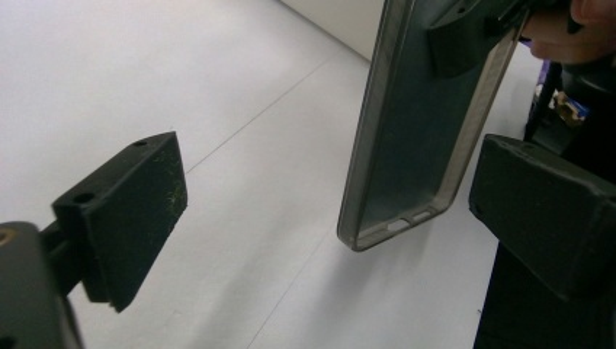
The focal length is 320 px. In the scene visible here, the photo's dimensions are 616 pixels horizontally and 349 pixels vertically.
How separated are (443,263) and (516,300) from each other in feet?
0.188

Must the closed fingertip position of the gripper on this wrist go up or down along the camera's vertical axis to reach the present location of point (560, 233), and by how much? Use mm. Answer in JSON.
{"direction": "down", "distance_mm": 18}

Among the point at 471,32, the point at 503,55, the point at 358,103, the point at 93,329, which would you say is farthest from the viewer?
the point at 358,103

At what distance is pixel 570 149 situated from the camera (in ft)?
1.193

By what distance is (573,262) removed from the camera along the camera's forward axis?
0.066m

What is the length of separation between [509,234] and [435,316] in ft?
0.424

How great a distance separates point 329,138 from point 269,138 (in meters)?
0.047

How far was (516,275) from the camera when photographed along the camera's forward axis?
0.227 m

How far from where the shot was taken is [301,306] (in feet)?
0.569

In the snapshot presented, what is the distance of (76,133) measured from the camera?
191 mm

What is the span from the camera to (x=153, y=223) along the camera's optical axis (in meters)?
0.078

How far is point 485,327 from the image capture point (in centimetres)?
19.8

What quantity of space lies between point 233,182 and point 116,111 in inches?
3.58

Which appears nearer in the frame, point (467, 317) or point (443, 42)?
point (443, 42)

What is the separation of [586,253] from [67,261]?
0.333ft

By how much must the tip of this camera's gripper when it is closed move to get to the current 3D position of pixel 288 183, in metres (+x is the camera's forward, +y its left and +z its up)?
(0.105, 0.018, -0.011)

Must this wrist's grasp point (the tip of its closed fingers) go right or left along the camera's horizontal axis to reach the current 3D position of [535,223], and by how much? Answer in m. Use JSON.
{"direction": "right", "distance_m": 0.050}

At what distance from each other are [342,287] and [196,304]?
81 millimetres

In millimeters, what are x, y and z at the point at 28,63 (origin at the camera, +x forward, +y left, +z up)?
(207, 185, 74)

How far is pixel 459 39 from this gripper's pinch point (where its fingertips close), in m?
0.067

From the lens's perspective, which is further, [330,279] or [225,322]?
[330,279]

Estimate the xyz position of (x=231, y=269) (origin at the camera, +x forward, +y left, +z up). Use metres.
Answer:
(0.173, 0.042, -0.052)

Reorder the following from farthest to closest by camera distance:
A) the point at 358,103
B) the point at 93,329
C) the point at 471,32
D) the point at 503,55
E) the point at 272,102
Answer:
the point at 358,103 → the point at 272,102 → the point at 503,55 → the point at 93,329 → the point at 471,32

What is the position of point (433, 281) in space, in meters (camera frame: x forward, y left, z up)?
(0.204, -0.082, -0.069)

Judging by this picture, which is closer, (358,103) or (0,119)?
(0,119)

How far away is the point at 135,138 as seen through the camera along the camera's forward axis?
200mm

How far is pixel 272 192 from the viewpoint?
205 millimetres
